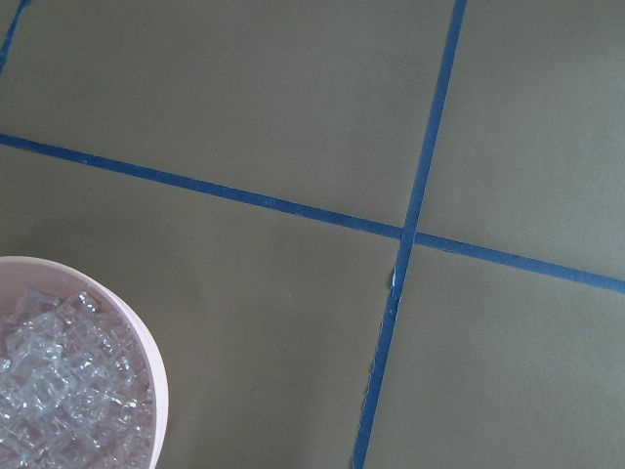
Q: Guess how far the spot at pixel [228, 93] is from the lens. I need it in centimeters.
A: 40.7 centimeters.
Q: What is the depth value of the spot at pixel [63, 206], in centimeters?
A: 39.5 centimeters.
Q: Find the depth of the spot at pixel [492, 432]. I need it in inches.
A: 13.8 inches.
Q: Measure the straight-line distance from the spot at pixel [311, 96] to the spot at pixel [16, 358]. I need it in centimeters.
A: 30.6 centimeters.
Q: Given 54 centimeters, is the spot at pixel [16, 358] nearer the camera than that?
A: Yes.
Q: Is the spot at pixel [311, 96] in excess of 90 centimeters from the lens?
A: No.
